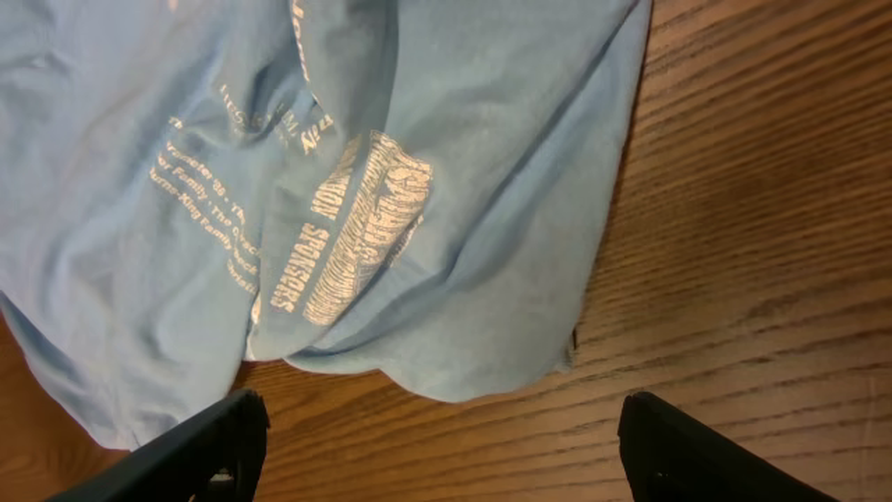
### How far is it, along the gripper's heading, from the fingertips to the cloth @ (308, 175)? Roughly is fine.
12 centimetres.

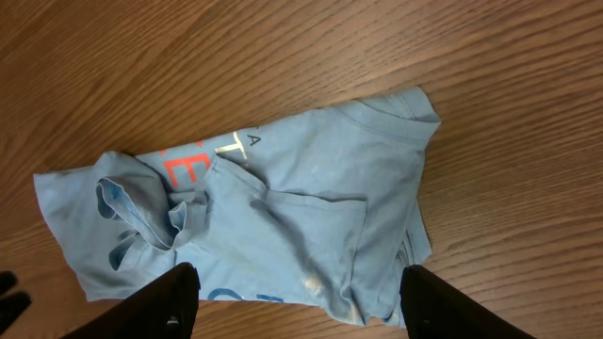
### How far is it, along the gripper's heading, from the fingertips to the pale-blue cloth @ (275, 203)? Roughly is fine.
19 centimetres.

